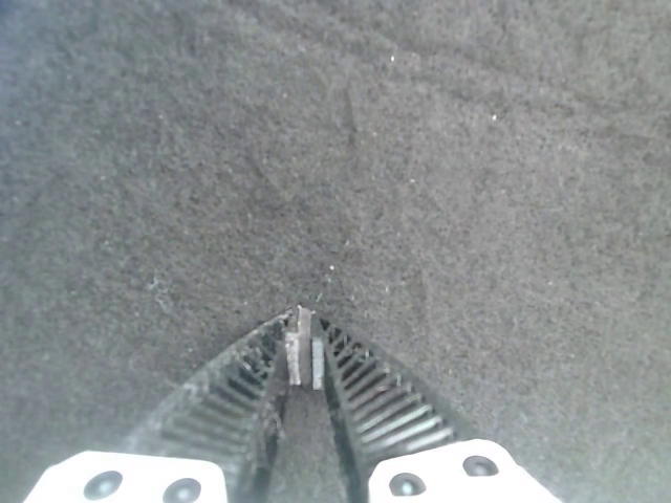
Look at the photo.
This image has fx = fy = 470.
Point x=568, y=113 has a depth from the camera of 12.1 centimeters.
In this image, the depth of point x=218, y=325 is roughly 12.5 centimeters.
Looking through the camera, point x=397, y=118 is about 12.2 centimeters away.
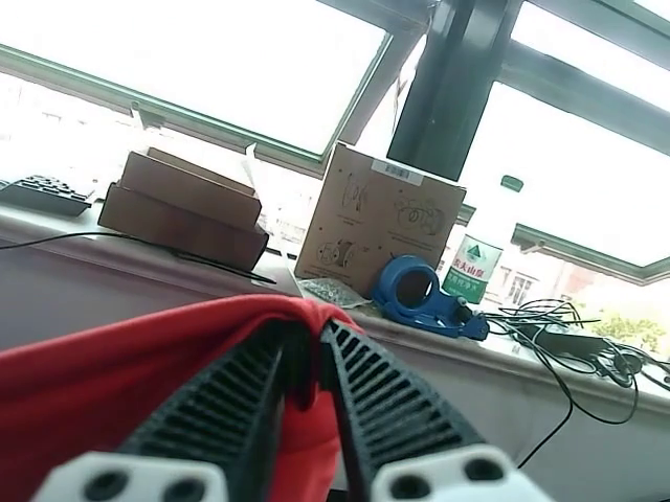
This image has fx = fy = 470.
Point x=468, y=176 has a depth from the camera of 92.5 centimeters.
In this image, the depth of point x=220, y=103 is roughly 90.4 centimeters.
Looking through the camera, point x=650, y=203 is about 99.9 centimeters away.
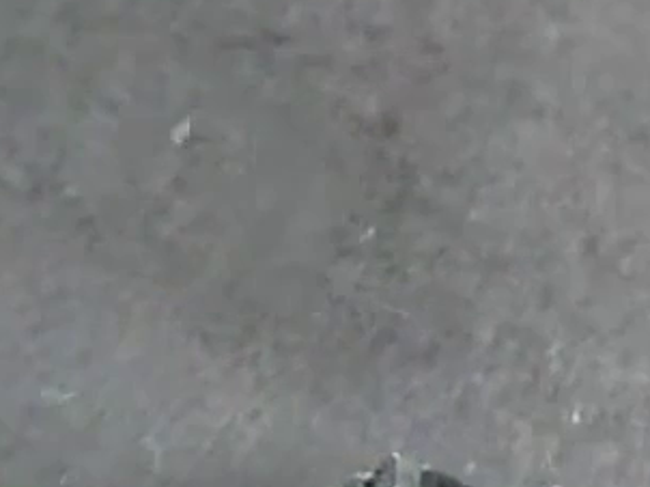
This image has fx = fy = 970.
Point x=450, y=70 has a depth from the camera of 11.7 centimeters.
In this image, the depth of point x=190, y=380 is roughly 13.9 centimeters.
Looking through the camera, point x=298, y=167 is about 12.5 centimeters away.
